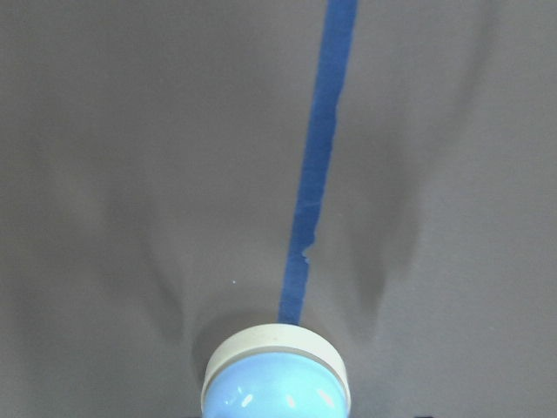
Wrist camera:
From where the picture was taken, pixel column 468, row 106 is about 138 millimeters away.
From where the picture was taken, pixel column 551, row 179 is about 146 millimeters away.
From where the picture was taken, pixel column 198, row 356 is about 177 millimeters away.
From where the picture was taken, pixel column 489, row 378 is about 178 millimeters away.
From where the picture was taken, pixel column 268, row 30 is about 131 millimeters away.
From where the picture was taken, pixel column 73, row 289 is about 167 millimeters away.
